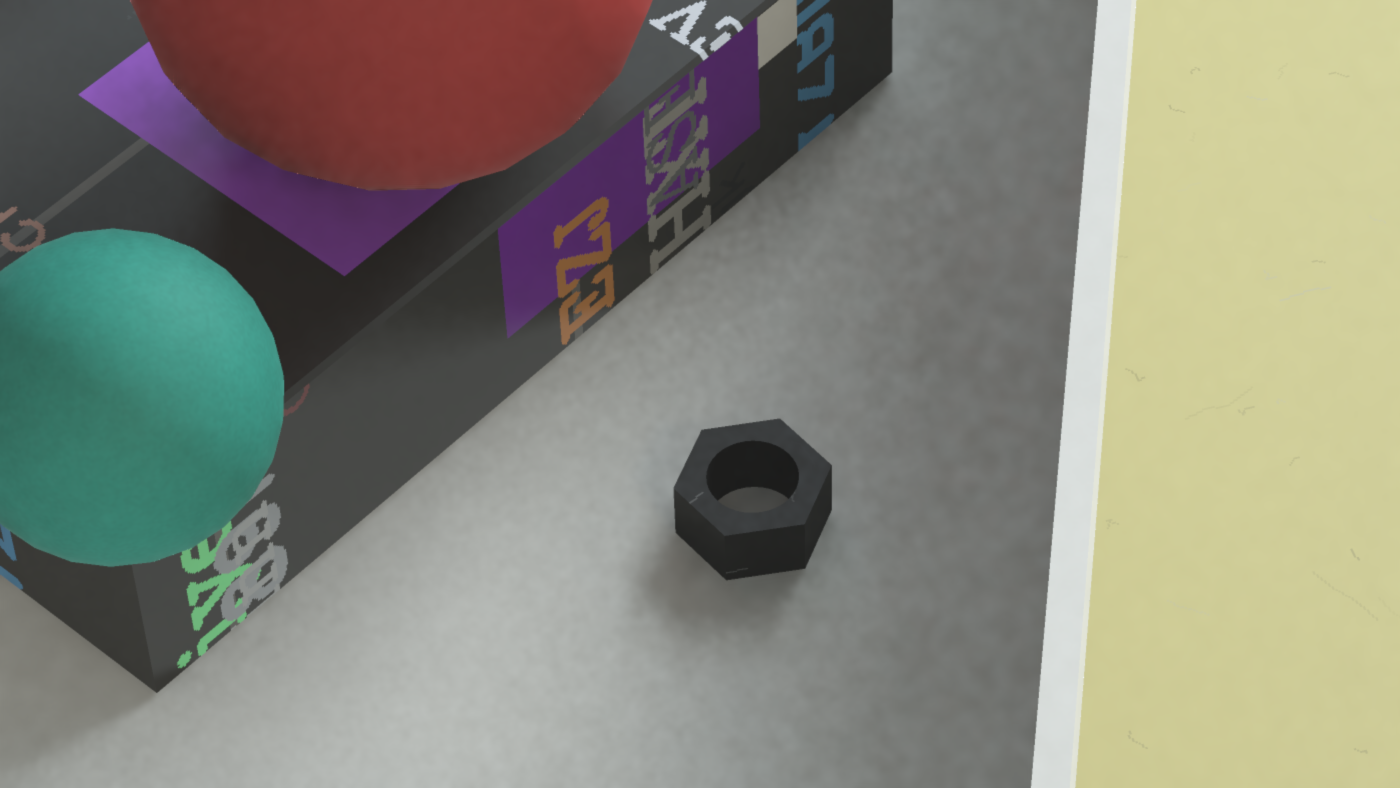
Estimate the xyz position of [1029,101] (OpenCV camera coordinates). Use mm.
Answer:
(50, -44, 685)

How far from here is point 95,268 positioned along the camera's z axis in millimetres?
562

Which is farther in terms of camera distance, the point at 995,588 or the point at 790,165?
the point at 790,165

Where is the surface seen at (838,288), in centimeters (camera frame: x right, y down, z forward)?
(2.0, -1.5, 66.2)

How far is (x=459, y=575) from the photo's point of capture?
2.064ft

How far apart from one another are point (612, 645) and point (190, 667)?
0.189ft

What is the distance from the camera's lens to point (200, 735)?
612 mm

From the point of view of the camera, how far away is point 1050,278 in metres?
0.662

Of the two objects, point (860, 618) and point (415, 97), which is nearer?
point (415, 97)

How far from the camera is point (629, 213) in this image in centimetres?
64.9

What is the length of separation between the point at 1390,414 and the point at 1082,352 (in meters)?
0.104

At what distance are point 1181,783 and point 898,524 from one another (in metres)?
0.056

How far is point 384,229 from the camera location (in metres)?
0.622

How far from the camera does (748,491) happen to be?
63.7cm

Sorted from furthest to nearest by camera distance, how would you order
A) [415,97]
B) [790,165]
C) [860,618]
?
[790,165] → [860,618] → [415,97]

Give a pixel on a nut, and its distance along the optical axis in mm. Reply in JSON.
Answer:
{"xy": [745, 467], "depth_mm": 634}

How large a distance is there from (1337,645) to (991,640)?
4.7 centimetres

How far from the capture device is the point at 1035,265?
2.177ft
